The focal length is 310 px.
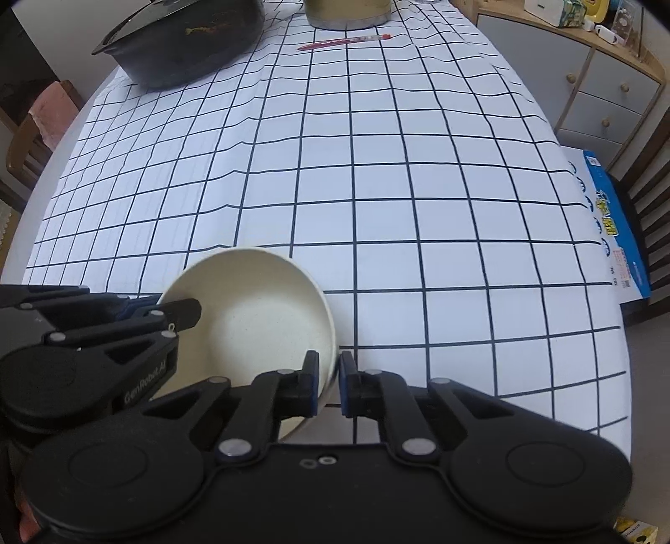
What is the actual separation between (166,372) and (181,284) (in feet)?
0.213

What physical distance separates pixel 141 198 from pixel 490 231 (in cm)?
32.3

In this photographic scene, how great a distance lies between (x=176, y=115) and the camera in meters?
0.317

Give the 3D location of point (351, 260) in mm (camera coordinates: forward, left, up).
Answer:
(216, -16, 16)

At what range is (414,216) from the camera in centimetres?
22.2

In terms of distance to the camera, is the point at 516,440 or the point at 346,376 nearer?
the point at 516,440

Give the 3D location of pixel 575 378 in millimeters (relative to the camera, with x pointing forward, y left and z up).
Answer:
(162, -174, -67)

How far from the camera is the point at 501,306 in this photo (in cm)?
19.0

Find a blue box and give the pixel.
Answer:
(611, 226)

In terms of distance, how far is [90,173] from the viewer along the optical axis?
12.24 inches

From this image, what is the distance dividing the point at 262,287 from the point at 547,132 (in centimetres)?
31.5

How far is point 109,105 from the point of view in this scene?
36.3cm

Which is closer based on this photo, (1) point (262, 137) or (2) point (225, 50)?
(1) point (262, 137)

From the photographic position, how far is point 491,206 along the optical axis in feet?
0.712

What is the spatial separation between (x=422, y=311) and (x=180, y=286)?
150 millimetres

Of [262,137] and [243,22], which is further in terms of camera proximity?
[243,22]

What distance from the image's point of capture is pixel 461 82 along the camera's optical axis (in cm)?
27.6

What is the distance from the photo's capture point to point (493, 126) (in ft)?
0.809
